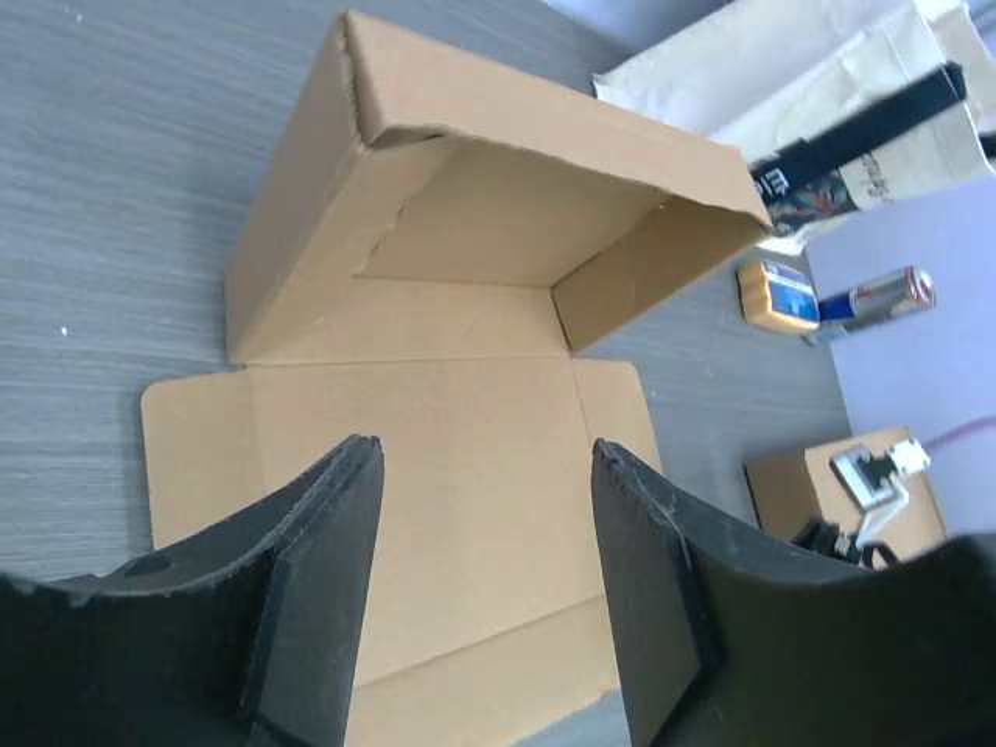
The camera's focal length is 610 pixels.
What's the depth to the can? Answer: 65.6 cm
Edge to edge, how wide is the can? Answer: 4.8 cm
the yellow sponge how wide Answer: 7.2 cm
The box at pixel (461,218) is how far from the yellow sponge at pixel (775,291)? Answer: 44.0 cm
